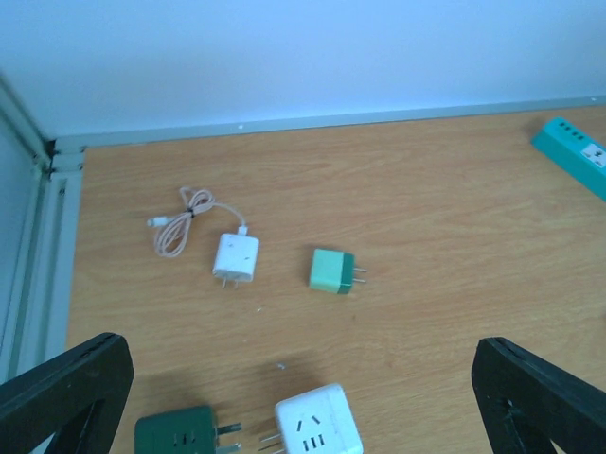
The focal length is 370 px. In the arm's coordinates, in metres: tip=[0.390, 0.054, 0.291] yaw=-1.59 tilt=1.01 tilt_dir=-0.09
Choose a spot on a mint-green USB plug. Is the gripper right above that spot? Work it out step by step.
Mint-green USB plug: at (333, 267)
Spot straight below the gripper: (268, 424)
Offset right in the picture ≈ 0.060 m
Offset up in the picture ≈ 0.147 m
Picture right, in the arm's axes = (cos(yaw), sin(yaw)) = (cos(-1.59), sin(-1.59)) = (-0.019, -1.000)
Picture up, in the arm's axes = (-sin(yaw), cos(yaw)) = (1.000, -0.019)
Move = offset right * picture right + offset up * picture up = 0.060 * (-0.019, -1.000) + 0.147 * (1.000, -0.019) = (0.146, -0.063) m
Goal = tip + move = (0.390, 0.054) + (0.146, -0.063) = (0.536, -0.009) m
Distance to move = sqrt(0.146^2 + (-0.063)^2) = 0.159 m
Lined up (within 0.02 m)? 0.159 >= 0.02, so no
